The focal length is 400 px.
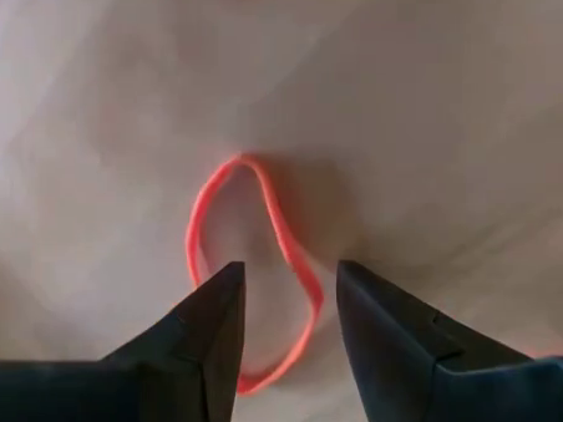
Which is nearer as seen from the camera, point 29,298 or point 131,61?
point 131,61

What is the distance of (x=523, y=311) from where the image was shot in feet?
0.363

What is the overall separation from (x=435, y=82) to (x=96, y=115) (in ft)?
0.290

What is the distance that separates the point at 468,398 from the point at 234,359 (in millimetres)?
48

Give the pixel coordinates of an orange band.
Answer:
(250,276)

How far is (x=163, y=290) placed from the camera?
12.6cm

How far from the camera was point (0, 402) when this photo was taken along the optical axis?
3.4 cm

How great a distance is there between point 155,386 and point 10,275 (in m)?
0.127

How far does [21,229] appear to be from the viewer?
0.416ft

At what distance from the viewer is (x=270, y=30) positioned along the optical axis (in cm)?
9.6

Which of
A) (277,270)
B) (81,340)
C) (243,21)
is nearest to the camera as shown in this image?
(243,21)

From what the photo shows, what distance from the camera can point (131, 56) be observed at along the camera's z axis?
4.05 inches

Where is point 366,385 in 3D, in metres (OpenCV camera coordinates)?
(0.018, 0.037, 0.087)

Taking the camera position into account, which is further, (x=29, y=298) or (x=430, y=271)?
(x=29, y=298)

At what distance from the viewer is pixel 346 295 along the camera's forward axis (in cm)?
9.7

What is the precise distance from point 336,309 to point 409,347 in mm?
52

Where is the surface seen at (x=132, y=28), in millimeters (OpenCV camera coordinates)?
(-38, -47, 100)

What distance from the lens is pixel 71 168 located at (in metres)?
0.117
